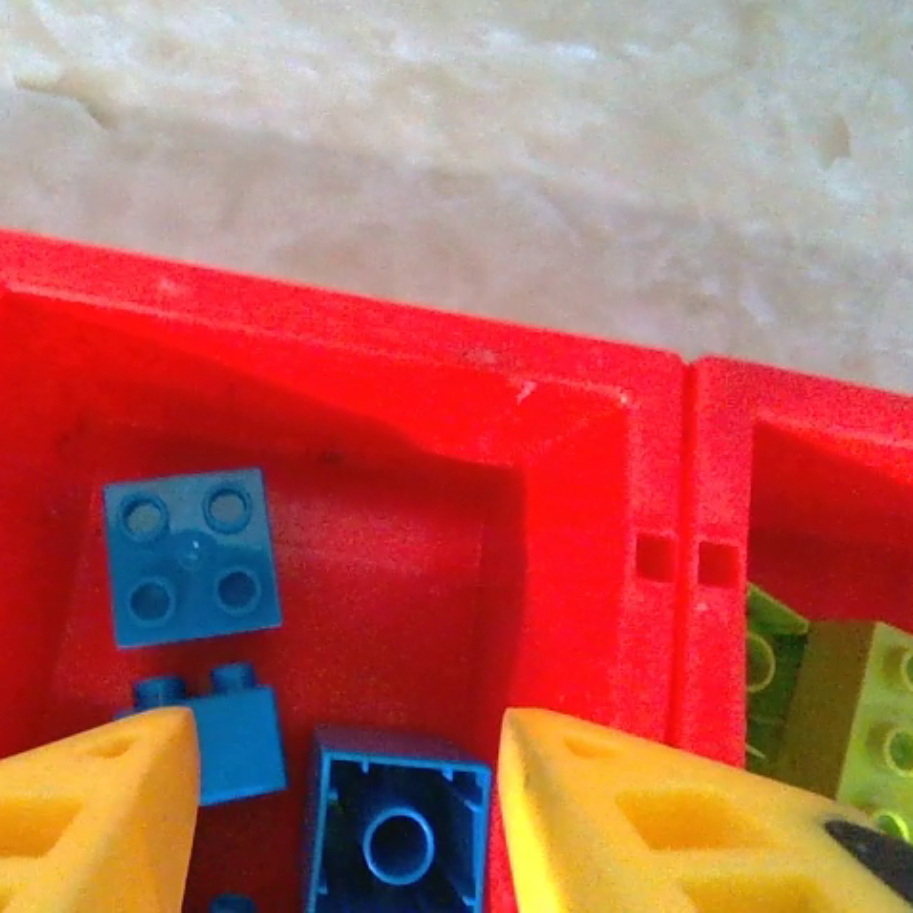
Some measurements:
Question: In the wrist camera image, does the blue brick at x=237, y=713 need to be moved right or left to be at the green lego at x=870, y=736?
Answer: right

Question: If the goal is clearance from the blue lego at x=190, y=551, is the correct sideways move for the gripper right or left?
Answer: right

Question: Which is it in the photo: is the blue brick at x=237, y=713 up or down from the blue lego at x=190, y=551?
Answer: down

